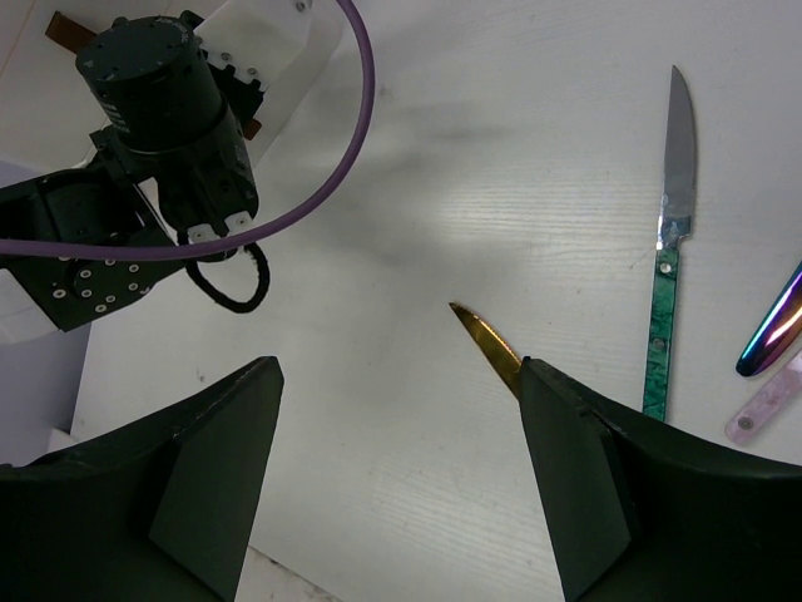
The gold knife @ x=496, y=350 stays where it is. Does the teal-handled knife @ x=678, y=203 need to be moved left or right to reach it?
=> left
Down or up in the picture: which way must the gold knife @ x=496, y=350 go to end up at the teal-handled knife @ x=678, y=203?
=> up
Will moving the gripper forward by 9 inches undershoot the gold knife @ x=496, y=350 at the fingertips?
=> No.
